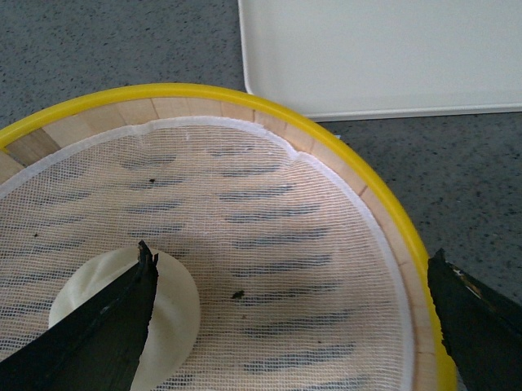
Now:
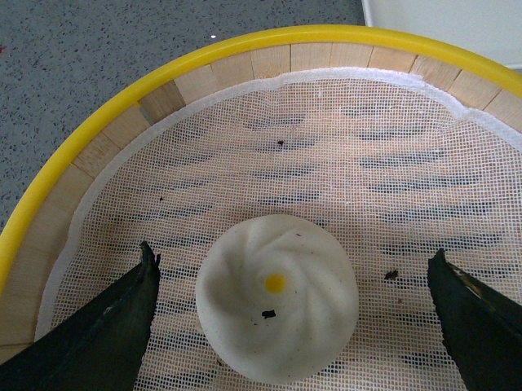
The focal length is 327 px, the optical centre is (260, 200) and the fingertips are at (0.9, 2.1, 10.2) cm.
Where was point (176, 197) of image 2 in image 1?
[51, 233]
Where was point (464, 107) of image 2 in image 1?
[295, 151]
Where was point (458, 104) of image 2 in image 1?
[291, 148]
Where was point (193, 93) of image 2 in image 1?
[67, 138]
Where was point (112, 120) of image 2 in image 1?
out of view
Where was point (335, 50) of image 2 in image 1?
[191, 103]
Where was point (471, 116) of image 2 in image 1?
[302, 158]
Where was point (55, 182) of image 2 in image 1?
out of view
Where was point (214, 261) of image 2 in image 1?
[70, 292]
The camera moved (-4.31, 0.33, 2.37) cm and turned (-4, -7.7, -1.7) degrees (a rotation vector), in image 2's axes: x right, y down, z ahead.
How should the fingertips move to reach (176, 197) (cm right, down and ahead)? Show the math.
Match in image 1: (51, 233)
Lens distortion: small
Corrected for the turn = (51, 233) rotated by (4, 7.7, 1.7) degrees = (108, 203)
Disparity in x = 108 − 176 = -68 px
Pixels from centre = 108 − 260 = -152 px
Depth = (focal length × move right − pixels from centre × move ahead) ÷ disparity = (327 × (-4.31) − (-152) × 2.37) ÷ (-68) = (-1409.37 − (-360.24)) ÷ (-68) = -1049.13 ÷ (-68) = 15.4 cm
Right of the camera = (x − centre x) × depth ÷ focal length = (176 − 260) × 15.4 ÷ 327 = -4.0 cm
Down from the camera = (y − centre y) × depth ÷ focal length = (197 − 200) × 15.4 ÷ 327 = -0.1 cm
From the fingertips = (right, down, depth) − fingertips = (-4.0, -0.1, 15.4) − (0.9, 2.1, 10.2) = (-4.9, -2.2, 5.2) cm
Between the fingers? no
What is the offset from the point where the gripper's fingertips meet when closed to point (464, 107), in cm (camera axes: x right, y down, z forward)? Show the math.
Match in image 1: (295, 151)
Lens distortion: small
Corrected for the turn = (295, 151) rotated by (4, 7.7, 1.7) degrees = (343, 128)
Disparity in x = 343 − 464 = -121 px
Pixels from centre = 343 − 260 = 83 px
Depth = (focal length × move right − pixels from centre × move ahead) ÷ disparity = (327 × (-4.31) − 83 × 2.37) ÷ (-121) = (-1409.37 − 196.71) ÷ (-121) = -1606.08 ÷ (-121) = 13.3 cm
Right of the camera = (x − centre x) × depth ÷ focal length = (464 − 260) × 13.3 ÷ 327 = 8.3 cm
Down from the camera = (y − centre y) × depth ÷ focal length = (107 − 200) × 13.3 ÷ 327 = -3.8 cm
From the fingertips = (right, down, depth) − fingertips = (8.3, -3.8, 13.3) − (0.9, 2.1, 10.2) = (7.4, -5.9, 3.1) cm
Between the fingers? no
